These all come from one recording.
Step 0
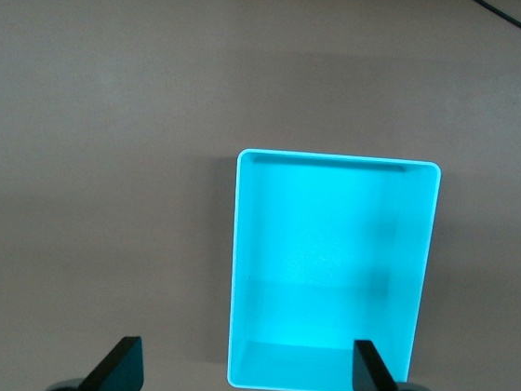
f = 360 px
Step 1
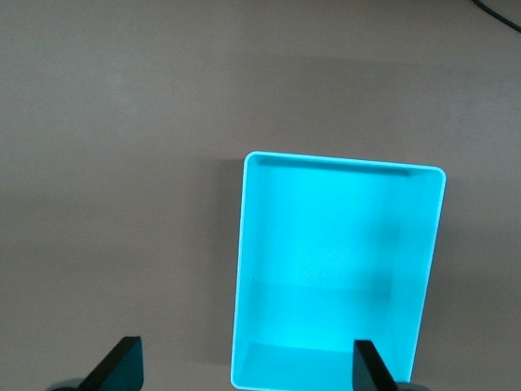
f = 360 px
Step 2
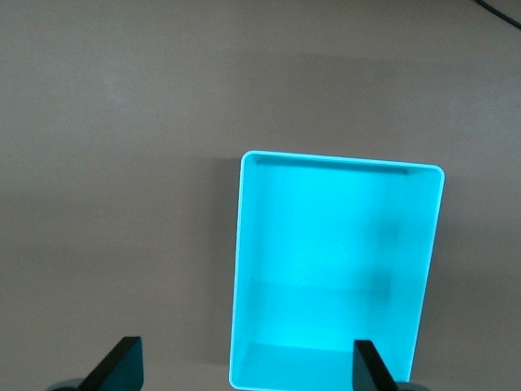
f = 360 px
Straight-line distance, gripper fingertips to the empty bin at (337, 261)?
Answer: 0.395 meters
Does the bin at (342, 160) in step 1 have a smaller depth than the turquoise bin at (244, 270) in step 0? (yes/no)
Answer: yes
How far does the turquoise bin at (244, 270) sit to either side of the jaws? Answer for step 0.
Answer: left by 0.030 meters
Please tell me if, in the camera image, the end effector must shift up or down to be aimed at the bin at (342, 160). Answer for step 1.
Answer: up
